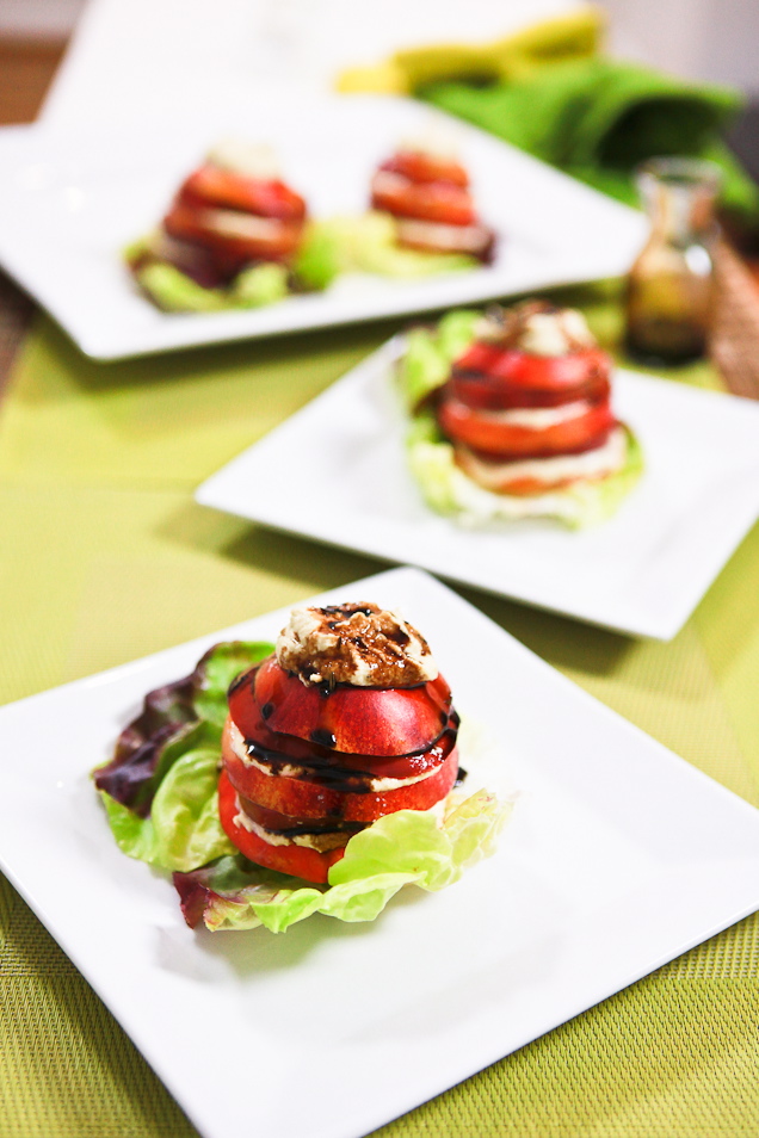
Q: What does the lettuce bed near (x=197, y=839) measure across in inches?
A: 4.4 inches.
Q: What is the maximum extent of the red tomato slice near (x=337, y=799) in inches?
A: 2.4 inches.
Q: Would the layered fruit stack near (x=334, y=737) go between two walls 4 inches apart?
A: Yes.
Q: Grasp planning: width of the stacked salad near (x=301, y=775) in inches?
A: 4.1 inches.
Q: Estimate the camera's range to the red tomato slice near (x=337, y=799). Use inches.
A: 20.3 inches.
